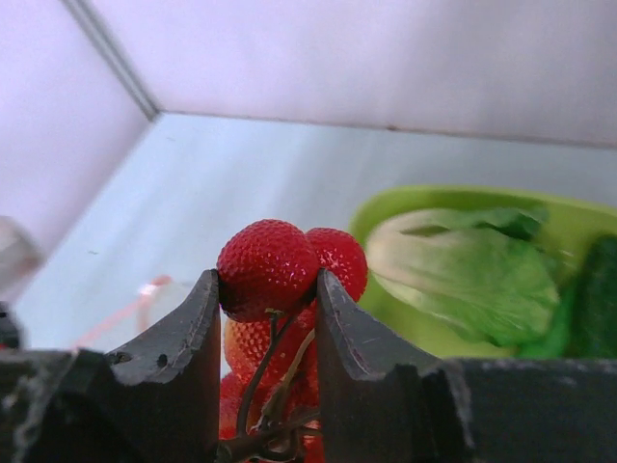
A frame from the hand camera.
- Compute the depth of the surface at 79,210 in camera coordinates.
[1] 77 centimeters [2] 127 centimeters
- 1
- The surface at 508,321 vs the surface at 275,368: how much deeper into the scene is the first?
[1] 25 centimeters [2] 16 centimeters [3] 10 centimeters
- 1
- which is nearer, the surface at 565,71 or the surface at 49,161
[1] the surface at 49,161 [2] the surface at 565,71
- 2
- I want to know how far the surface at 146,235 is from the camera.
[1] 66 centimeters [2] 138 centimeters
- 1
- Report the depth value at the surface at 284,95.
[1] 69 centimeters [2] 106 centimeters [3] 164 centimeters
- 1
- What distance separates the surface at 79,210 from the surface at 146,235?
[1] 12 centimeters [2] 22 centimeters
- 2
